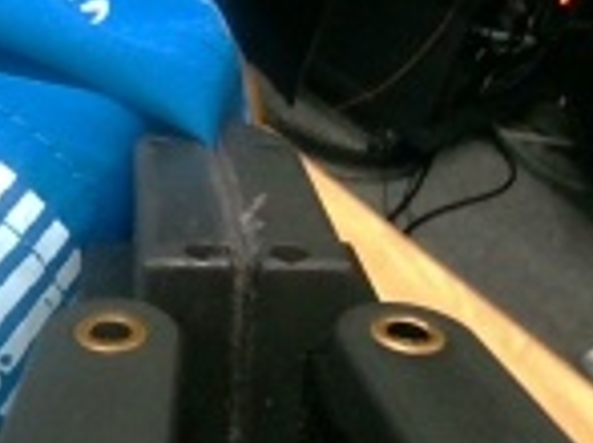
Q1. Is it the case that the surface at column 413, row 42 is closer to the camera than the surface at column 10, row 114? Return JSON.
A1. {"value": false}

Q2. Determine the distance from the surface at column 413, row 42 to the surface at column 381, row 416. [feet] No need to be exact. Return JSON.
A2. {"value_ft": 6}

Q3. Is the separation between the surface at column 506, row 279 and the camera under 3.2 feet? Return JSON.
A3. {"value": false}

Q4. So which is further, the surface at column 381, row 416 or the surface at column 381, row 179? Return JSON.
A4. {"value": "surface at column 381, row 179"}

